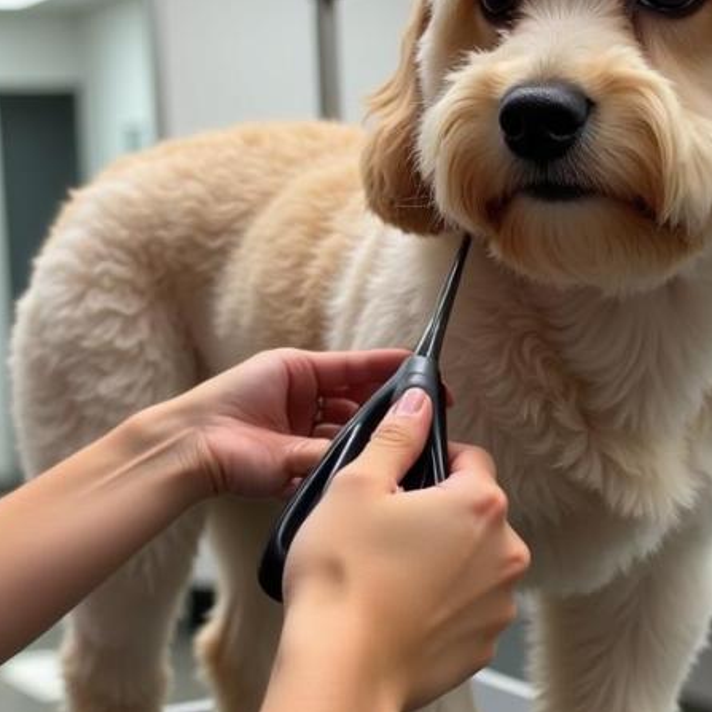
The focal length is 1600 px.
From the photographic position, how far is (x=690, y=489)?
4.06ft

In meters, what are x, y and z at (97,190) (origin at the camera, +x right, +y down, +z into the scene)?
(-0.27, -0.17, 1.66)

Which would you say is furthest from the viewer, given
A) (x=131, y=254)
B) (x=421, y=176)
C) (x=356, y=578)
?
(x=131, y=254)

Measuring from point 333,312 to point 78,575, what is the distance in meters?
0.43

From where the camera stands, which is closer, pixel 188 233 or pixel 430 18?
pixel 430 18

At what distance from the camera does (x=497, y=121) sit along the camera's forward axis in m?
1.08

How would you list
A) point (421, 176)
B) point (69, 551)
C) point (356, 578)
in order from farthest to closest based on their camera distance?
point (421, 176)
point (69, 551)
point (356, 578)

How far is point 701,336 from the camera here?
3.98ft

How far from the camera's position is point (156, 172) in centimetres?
165

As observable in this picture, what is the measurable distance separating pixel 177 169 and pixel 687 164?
0.72m

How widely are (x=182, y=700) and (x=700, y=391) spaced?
317 cm

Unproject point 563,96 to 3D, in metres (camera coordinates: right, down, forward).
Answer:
(0.14, -0.17, 1.04)

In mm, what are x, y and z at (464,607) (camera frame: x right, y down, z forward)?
(55, 128, 809)

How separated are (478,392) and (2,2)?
4625 millimetres

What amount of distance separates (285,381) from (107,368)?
0.42 metres

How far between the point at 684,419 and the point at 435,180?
0.93 ft

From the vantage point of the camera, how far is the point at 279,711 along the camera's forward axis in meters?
0.70

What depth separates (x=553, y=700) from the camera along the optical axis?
4.68 feet

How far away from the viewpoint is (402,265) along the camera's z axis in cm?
131

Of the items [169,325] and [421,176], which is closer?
[421,176]

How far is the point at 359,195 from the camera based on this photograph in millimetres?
1530

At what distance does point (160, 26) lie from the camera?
5.68 meters

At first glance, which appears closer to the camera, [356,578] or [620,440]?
[356,578]
